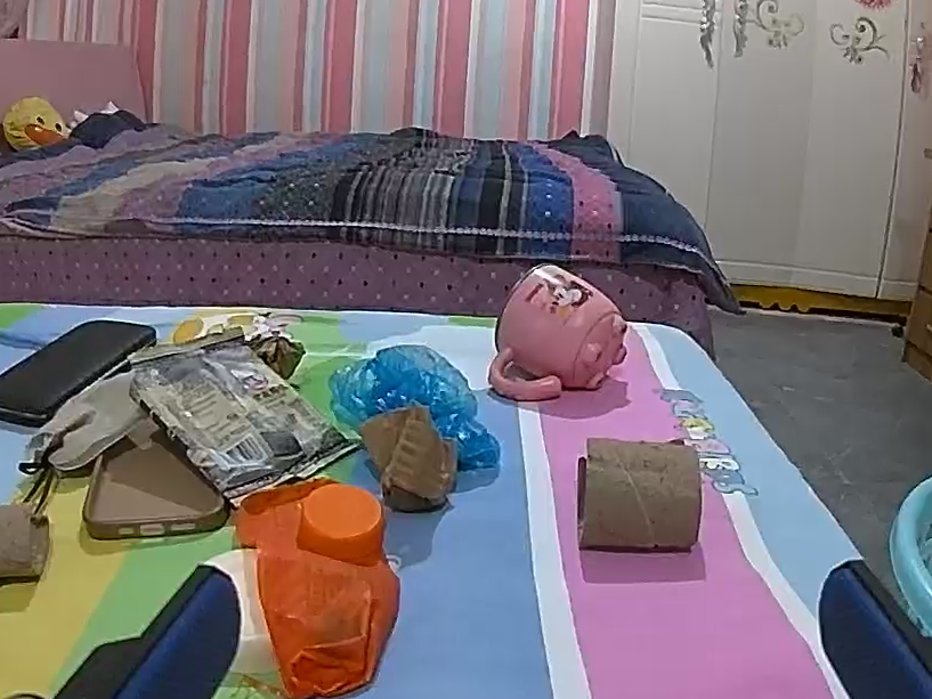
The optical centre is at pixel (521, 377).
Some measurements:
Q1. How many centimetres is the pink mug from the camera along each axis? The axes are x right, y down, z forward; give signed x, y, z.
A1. 2.2, -2.4, 47.9

